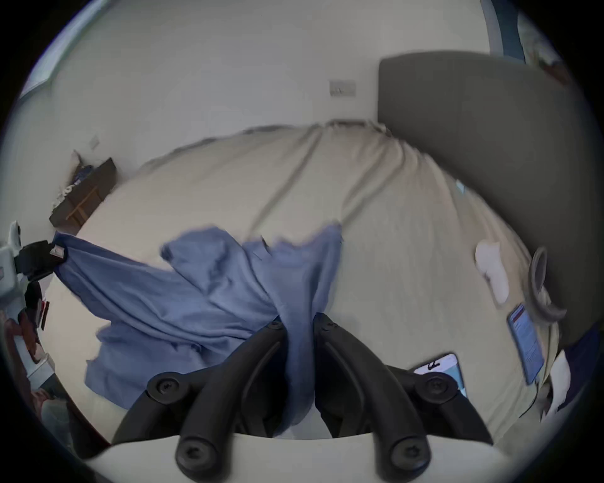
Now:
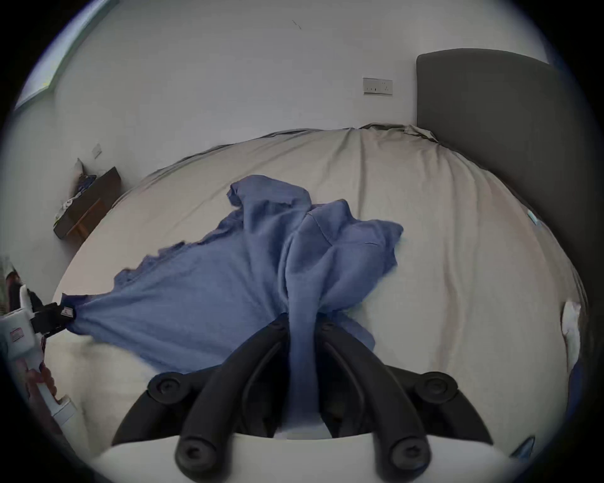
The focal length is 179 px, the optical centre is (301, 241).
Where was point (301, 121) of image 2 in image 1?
[276, 119]
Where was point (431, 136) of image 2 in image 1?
[386, 129]
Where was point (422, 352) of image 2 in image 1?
[309, 237]
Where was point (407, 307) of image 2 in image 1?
[305, 219]
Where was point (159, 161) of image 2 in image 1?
[153, 152]
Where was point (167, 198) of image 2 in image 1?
[167, 180]
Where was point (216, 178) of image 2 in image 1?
[206, 164]
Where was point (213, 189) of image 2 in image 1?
[203, 171]
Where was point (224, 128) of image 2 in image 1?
[211, 124]
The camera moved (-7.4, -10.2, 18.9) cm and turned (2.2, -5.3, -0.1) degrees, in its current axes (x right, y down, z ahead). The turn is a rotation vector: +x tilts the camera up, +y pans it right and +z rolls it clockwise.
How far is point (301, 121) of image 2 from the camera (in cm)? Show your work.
In image 1: (276, 119)
Lens distortion: too large to triangulate
Depth ≈ 85.4 cm
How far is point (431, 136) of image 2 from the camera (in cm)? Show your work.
In image 1: (386, 129)
Lens distortion: too large to triangulate
Depth ≈ 64.7 cm
